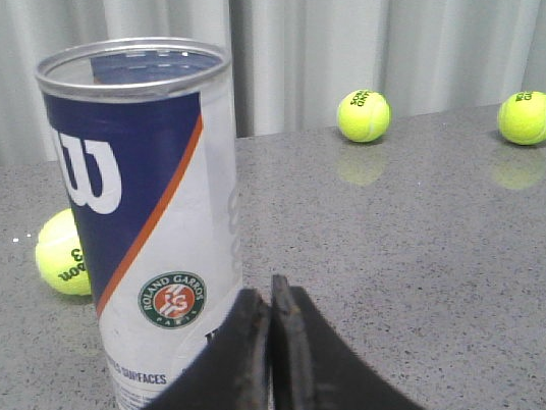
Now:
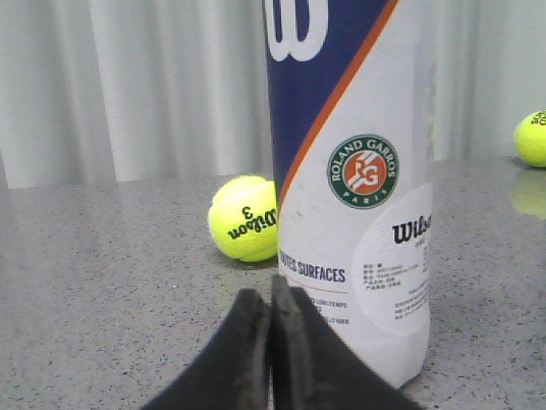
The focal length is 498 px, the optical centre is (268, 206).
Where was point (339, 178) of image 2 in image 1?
[151, 308]
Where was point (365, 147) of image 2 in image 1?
[172, 282]
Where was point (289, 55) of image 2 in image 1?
[87, 205]
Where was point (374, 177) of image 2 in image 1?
[183, 303]
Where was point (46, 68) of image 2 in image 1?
out of view
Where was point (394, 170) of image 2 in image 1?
[202, 293]
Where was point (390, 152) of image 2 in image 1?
[196, 281]
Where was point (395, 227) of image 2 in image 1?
[207, 335]
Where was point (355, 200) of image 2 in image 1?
[167, 323]
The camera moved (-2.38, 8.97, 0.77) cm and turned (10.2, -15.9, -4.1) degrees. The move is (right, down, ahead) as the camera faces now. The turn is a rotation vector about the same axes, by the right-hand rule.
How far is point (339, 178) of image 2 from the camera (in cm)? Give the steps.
In image 1: (151, 308)
Lens distortion: small
Corrected for the turn = (151, 308) rotated by (-10.2, 15.9, 4.1) degrees = (279, 397)
Disparity in y = 397 - 178 = 219 px
Pixels from centre = 397 - 206 = 191 px
Depth = (focal length × move down - pixels from centre × move ahead) / disparity = (498 × 8.97 - 191 × 0.77) / 219 = (4467.06 - 147.07) / 219 = 4319.99 / 219 = 19.7 cm
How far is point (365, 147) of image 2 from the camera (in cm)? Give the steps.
In image 1: (172, 282)
Lens distortion: small
Corrected for the turn = (172, 282) rotated by (-10.2, 15.9, 4.1) degrees = (302, 372)
Disparity in y = 372 - 147 = 225 px
Pixels from centre = 372 - 206 = 166 px
Depth = (focal length × move down - pixels from centre × move ahead) / disparity = (498 × 8.97 - 166 × 0.77) / 225 = (4467.06 - 127.82) / 225 = 4339.24 / 225 = 19.3 cm
